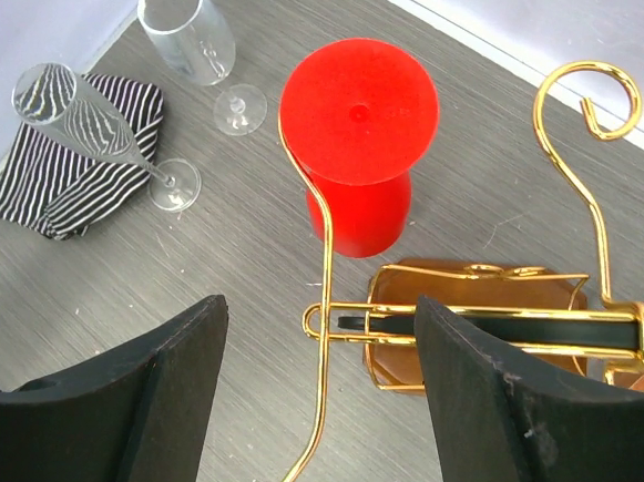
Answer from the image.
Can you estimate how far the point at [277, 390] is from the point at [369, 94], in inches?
13.7 inches
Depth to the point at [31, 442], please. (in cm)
5.3 centimeters
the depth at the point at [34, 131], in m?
0.552 meters
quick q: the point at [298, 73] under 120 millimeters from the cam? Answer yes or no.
No
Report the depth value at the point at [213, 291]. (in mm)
494 millimeters
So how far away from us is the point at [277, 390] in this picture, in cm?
45.9 centimeters
